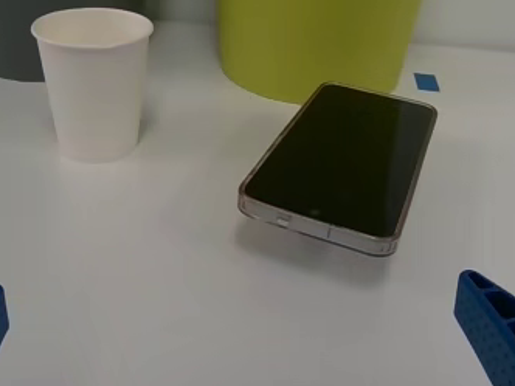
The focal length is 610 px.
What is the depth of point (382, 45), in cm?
47.3
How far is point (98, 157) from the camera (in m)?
0.387
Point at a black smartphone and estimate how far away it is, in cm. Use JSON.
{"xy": [351, 168], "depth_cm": 32.5}
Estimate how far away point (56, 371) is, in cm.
24.6
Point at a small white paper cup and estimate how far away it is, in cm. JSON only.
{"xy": [95, 75], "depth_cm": 35.0}
